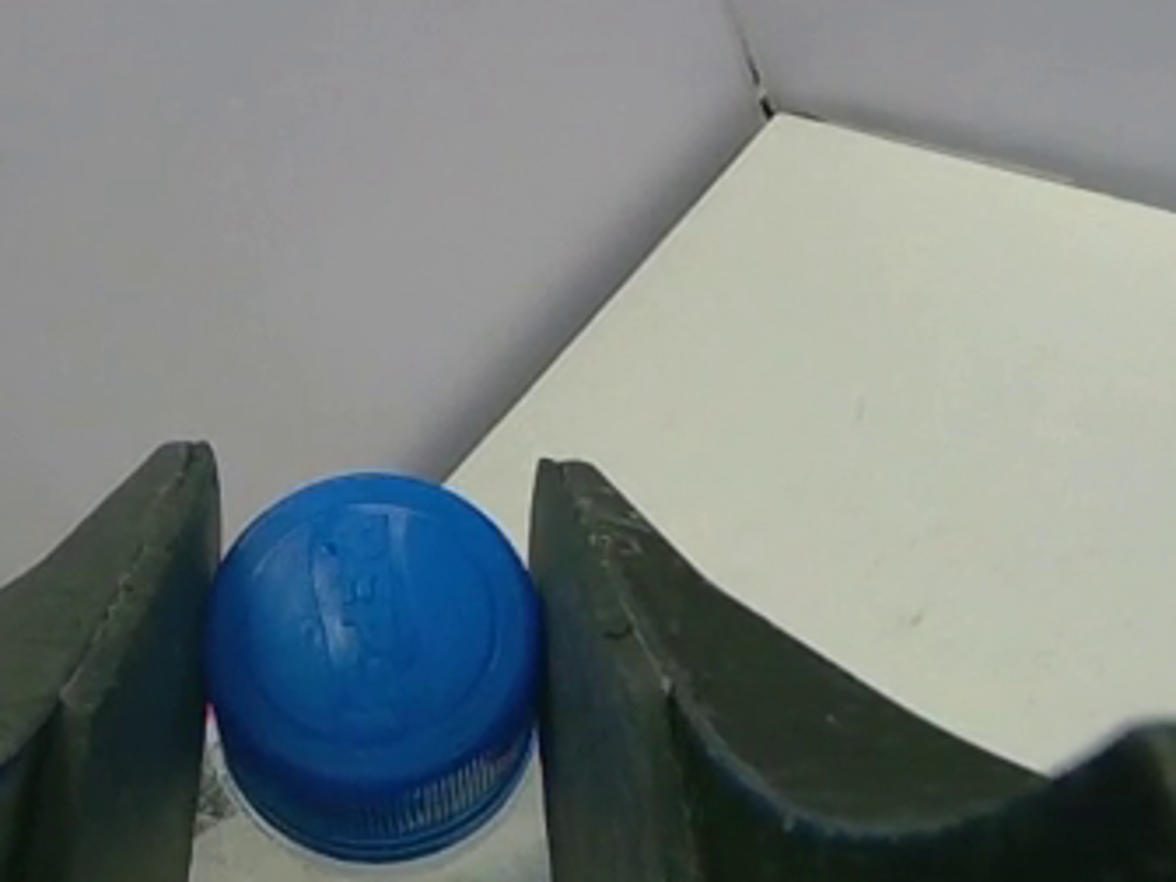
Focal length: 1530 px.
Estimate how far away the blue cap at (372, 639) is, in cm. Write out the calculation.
Physical size: about 3.1 cm
Edge pixels: (372, 474), (372, 859)
Size in pixels = 859 - 474 = 385 px
Distance from the camera = focal length * physical size / size in pixels = 1530 * 3.1 / 385 = 12.3 cm
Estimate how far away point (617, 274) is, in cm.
97.2
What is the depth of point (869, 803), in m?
0.067
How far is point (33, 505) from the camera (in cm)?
74.6
